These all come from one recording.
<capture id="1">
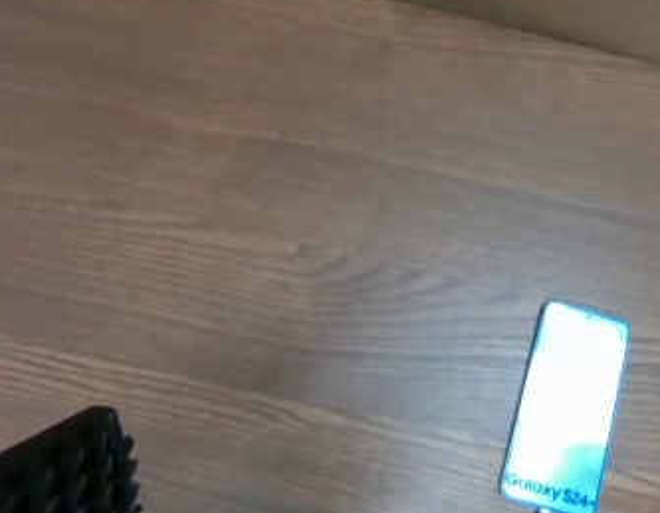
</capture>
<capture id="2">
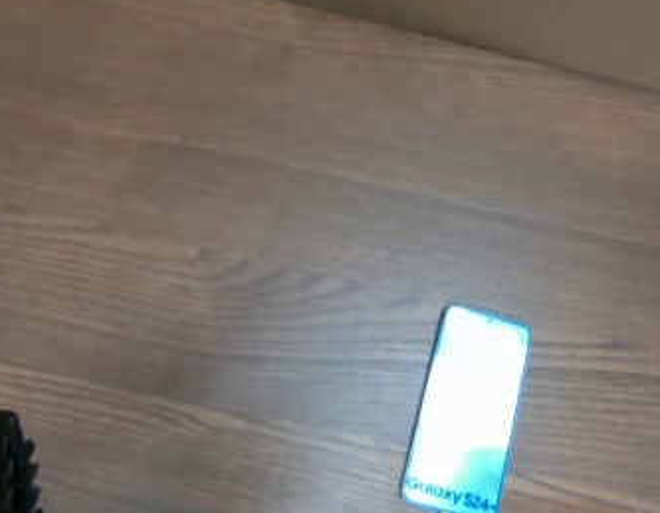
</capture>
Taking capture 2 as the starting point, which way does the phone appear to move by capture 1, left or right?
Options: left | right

right

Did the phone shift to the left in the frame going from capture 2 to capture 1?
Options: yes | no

no

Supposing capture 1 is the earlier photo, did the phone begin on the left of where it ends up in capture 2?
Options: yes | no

no

